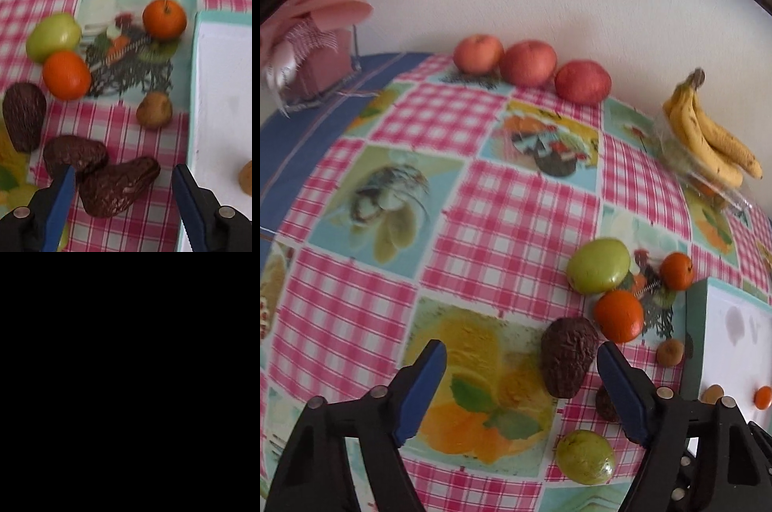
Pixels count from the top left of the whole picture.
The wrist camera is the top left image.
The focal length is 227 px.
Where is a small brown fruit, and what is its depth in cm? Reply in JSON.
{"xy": [154, 109], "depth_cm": 14.9}
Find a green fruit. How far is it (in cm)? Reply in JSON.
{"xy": [53, 37], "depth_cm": 16.7}
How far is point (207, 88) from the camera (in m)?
0.165
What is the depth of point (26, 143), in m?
0.163
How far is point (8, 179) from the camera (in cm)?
17.5
